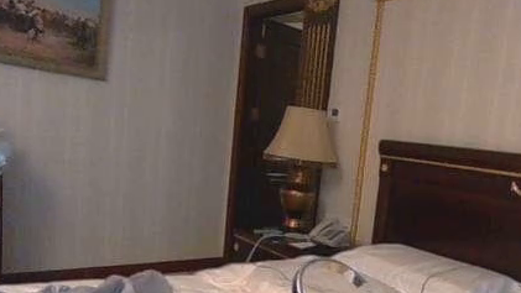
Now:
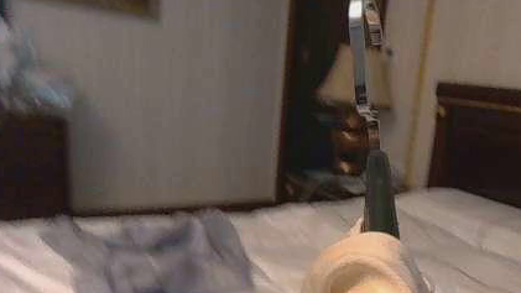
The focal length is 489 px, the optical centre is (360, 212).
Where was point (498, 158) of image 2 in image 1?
[439, 213]
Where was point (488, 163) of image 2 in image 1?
[430, 218]
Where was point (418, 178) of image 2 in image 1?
[364, 235]
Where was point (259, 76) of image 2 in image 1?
[208, 135]
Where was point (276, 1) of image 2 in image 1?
[226, 64]
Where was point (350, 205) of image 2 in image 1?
[293, 263]
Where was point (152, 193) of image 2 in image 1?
[94, 254]
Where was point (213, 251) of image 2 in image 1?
out of view
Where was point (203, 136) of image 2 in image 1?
[149, 195]
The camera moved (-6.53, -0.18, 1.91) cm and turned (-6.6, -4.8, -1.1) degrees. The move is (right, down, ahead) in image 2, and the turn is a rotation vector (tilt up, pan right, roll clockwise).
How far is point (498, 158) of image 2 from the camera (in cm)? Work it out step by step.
Same point in image 1: (439, 213)
Lens distortion: small
With the camera's turn undone = (439, 213) rotated by (6.6, 4.8, 1.1) degrees = (483, 158)
Shift in x = 483 − 498 = -15 px
Pixels from centre = 483 − 360 = 123 px
Depth = (focal length × move right − pixels from centre × move ahead) / shift = (489 × (-6.53) − 123 × 1.91) / (-15) = (-3193.17 − 234.93) / (-15) = -3428.1 / (-15) = 228.5 cm
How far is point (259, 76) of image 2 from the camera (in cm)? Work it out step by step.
Same point in image 1: (208, 135)
Lens distortion: small
With the camera's turn undone = (208, 135) rotated by (6.6, 4.8, 1.1) degrees = (251, 76)
Shift in x = 251 − 259 = -8 px, too small to triangulate
Depth ≈ 380.2 cm
